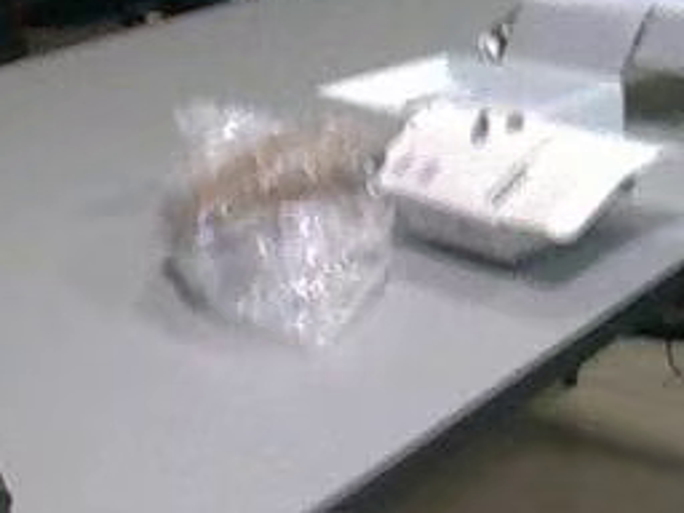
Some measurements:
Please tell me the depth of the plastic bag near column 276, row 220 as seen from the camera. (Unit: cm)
47.5

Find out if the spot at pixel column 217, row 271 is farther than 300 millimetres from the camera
Yep

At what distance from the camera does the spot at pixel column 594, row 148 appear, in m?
0.470

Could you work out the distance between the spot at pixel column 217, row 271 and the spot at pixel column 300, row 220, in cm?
4.4

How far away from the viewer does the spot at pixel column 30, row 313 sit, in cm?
47.1

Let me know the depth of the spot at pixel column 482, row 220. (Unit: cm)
45.5

